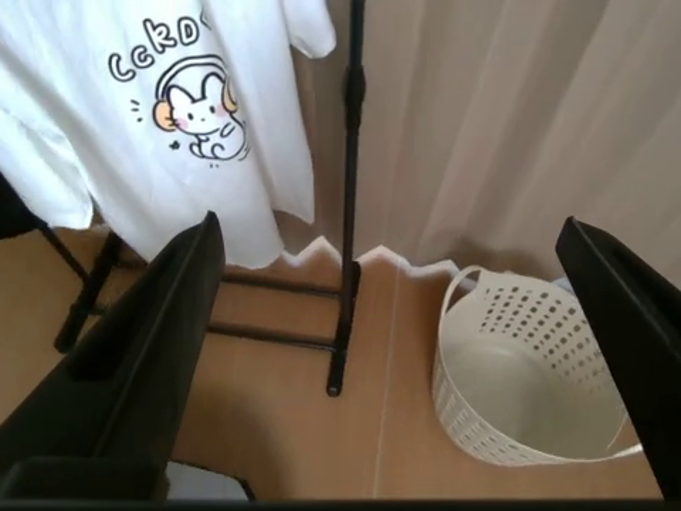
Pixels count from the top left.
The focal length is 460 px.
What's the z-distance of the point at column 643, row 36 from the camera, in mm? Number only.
686
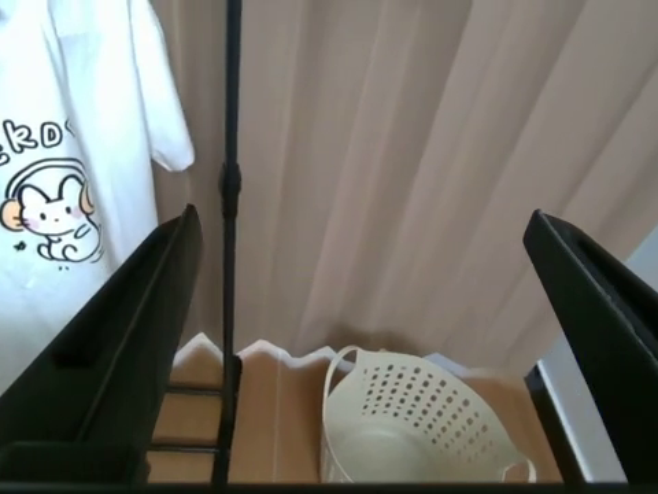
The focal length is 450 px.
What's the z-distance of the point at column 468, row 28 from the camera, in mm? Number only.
699
